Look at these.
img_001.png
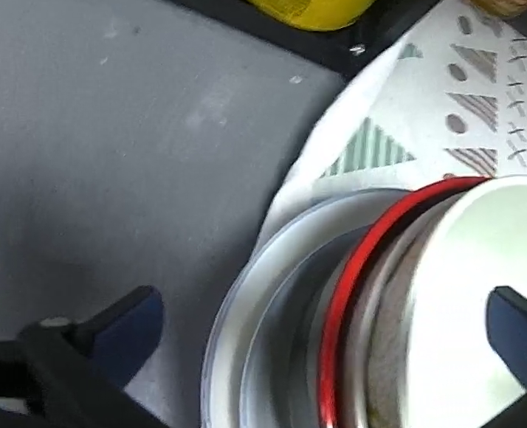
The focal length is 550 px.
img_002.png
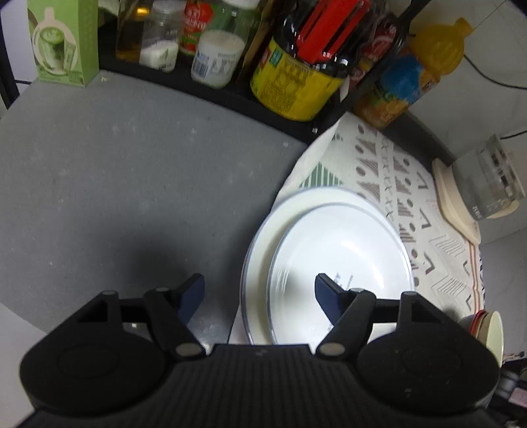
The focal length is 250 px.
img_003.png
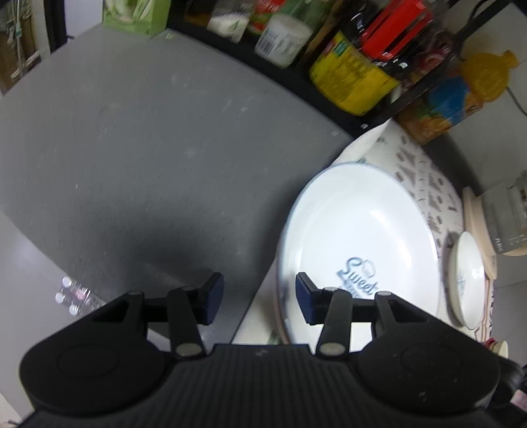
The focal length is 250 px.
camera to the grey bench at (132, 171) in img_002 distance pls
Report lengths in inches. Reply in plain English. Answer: The range from the camera to the grey bench at (132, 171) in img_002 is 8 inches.
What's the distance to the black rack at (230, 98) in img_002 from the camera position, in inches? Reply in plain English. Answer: The picture puts the black rack at (230, 98) in img_002 at a depth of 11 inches.
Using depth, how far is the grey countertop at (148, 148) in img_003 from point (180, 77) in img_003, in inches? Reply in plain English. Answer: The grey countertop at (148, 148) in img_003 and point (180, 77) in img_003 sit about 4 inches from each other.
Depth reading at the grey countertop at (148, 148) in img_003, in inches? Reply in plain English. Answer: Looking through the camera, the grey countertop at (148, 148) in img_003 is about 8 inches away.
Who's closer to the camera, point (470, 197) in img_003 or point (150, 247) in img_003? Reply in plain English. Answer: Of the two, point (470, 197) in img_003 and point (150, 247) in img_003, the one nearest the camera is point (150, 247) in img_003.
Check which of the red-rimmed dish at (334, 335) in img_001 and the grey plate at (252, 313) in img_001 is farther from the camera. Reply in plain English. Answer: Looking at the red-rimmed dish at (334, 335) in img_001 and the grey plate at (252, 313) in img_001, the one further back is the grey plate.
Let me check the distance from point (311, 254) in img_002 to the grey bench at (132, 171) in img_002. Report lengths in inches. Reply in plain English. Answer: The distance separating point (311, 254) in img_002 and the grey bench at (132, 171) in img_002 is roughly 7 inches.
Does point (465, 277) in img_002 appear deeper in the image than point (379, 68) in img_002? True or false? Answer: True.
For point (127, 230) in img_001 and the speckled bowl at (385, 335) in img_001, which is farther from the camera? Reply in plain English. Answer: Of point (127, 230) in img_001 and the speckled bowl at (385, 335) in img_001, the camera is farther from point (127, 230) in img_001.
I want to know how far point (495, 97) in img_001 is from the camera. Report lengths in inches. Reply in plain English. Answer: The distance from the camera to point (495, 97) in img_001 is 15 inches.
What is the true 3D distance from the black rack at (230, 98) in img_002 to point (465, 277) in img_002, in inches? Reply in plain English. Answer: distance from the black rack at (230, 98) in img_002 to point (465, 277) in img_002 is roughly 23 inches
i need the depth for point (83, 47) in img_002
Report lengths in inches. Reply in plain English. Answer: Point (83, 47) in img_002 is at a depth of 7 inches.
